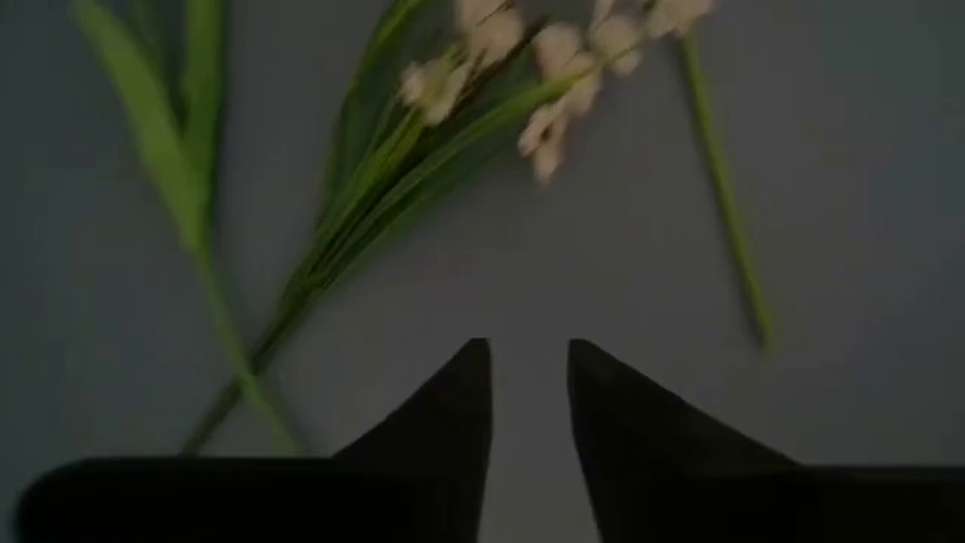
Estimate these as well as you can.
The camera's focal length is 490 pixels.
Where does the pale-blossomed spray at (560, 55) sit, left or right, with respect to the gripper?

Right

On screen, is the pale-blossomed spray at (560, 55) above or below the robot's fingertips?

Above

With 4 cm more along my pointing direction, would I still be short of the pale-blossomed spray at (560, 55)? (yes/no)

Yes

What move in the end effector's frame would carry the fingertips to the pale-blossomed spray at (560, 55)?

1.6 cm right, 6.8 cm up, 10.0 cm forward

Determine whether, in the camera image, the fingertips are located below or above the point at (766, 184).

Below

